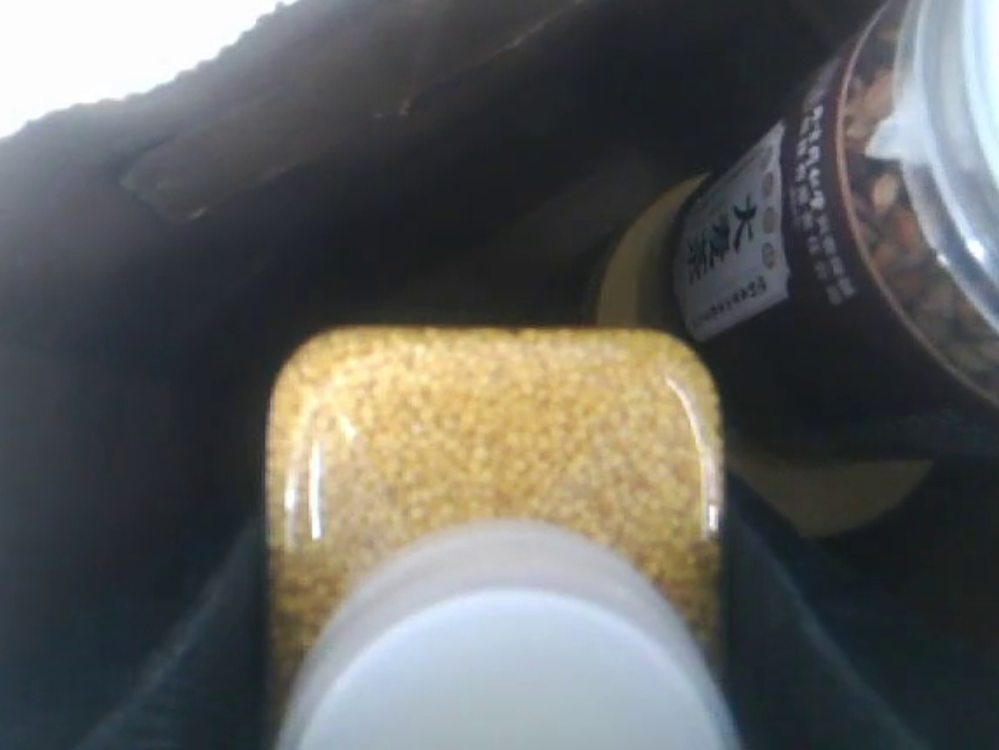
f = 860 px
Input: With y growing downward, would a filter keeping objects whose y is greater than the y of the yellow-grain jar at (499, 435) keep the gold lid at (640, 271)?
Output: no
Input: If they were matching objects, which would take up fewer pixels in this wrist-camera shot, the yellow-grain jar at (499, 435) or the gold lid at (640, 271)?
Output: the gold lid
